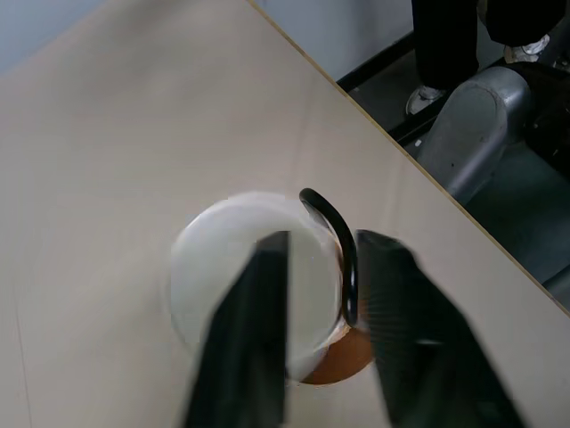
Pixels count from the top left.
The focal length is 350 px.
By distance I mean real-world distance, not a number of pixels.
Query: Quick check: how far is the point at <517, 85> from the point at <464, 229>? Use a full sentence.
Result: The actual distance between the point at <517, 85> and the point at <464, 229> is close to 20.5cm.
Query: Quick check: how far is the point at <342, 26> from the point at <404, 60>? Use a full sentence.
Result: The actual distance between the point at <342, 26> and the point at <404, 60> is close to 25.5cm.
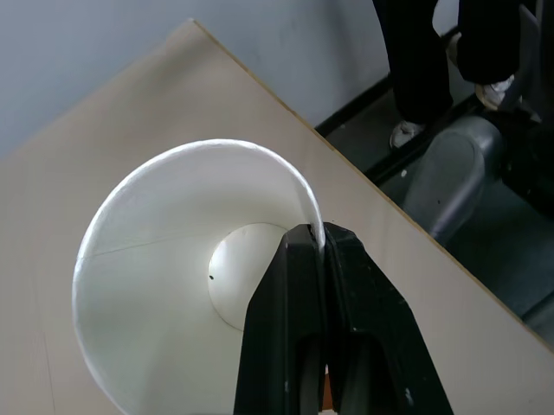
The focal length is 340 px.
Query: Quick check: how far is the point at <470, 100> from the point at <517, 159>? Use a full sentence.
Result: The actual distance between the point at <470, 100> and the point at <517, 159> is close to 75.0cm.
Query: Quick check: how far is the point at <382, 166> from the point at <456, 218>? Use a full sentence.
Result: The actual distance between the point at <382, 166> and the point at <456, 218> is close to 62.1cm.
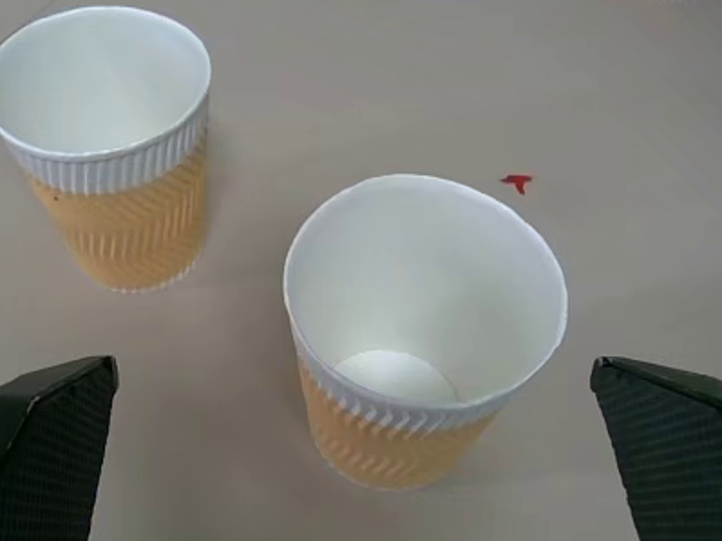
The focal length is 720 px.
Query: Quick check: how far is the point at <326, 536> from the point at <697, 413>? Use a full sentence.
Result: The actual distance between the point at <326, 536> and the point at <697, 413> is close to 17.1cm.
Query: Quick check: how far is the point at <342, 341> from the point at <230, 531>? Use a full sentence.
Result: The actual distance between the point at <342, 341> and the point at <230, 531> is close to 7.4cm.
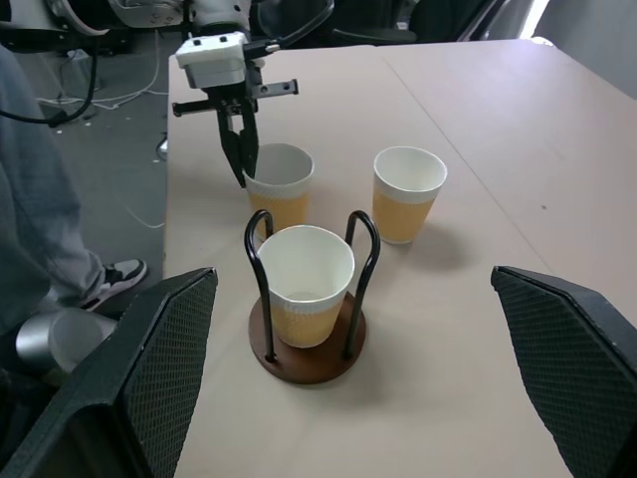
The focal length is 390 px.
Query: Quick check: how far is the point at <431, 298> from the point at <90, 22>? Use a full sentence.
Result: The actual distance between the point at <431, 298> and the point at <90, 22> is close to 40.5cm.
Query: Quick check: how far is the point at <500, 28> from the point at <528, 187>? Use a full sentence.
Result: The actual distance between the point at <500, 28> and the point at <528, 187> is close to 85.6cm.
